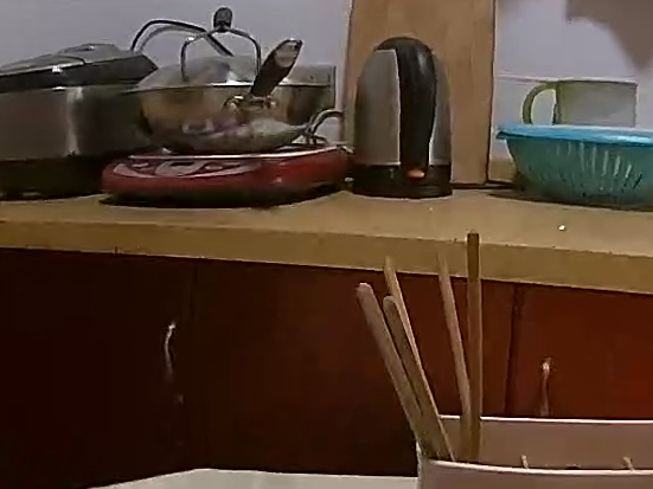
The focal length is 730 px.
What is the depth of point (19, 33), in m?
1.510
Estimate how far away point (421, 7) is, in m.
1.189
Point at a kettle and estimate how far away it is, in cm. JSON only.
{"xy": [402, 109], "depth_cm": 98.8}
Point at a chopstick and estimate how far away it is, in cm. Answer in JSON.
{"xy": [468, 403], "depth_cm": 38.8}
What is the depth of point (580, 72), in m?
1.152
